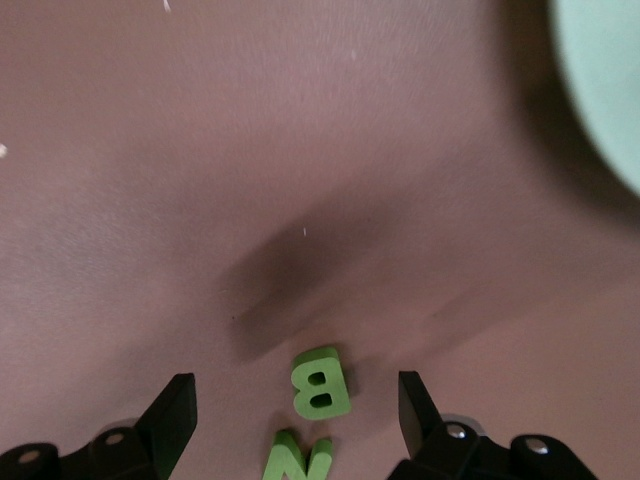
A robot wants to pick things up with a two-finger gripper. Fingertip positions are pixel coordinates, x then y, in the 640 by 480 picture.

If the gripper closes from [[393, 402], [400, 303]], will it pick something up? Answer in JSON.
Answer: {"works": false, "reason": "misses"}

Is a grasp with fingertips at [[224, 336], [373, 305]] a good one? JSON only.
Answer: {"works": false, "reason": "misses"}

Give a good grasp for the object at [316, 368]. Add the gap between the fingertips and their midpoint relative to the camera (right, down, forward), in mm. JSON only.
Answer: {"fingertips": [[268, 388], [371, 375]], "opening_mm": 47, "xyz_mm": [-1, 63, 174]}

